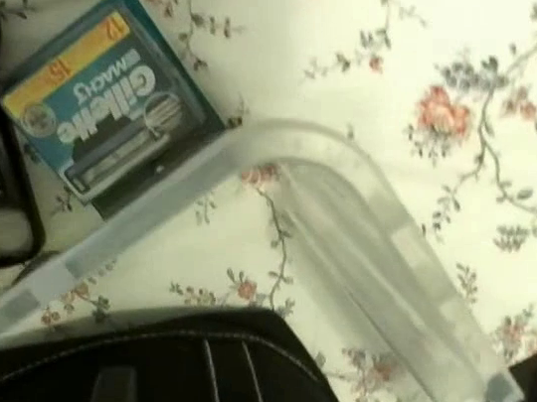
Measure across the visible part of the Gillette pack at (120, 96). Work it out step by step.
Physical size ≈ 10.0 cm
Edges: (40, 157), (175, 55)
Size in pixels = √((175 - 40)² + (157 - 55)²) = 169 px
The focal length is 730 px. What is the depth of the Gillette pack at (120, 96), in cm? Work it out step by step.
Distance = focal length · physical size / size in pixels = 730 · 10.0 / 169 = 43.2 cm
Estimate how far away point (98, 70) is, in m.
0.417
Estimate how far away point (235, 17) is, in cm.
43.3
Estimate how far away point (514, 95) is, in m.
0.442
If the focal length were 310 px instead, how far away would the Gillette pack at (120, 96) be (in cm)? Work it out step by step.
Distance = focal length · physical size / size in pixels = 310 · 10.0 / 169 = 18.3 cm
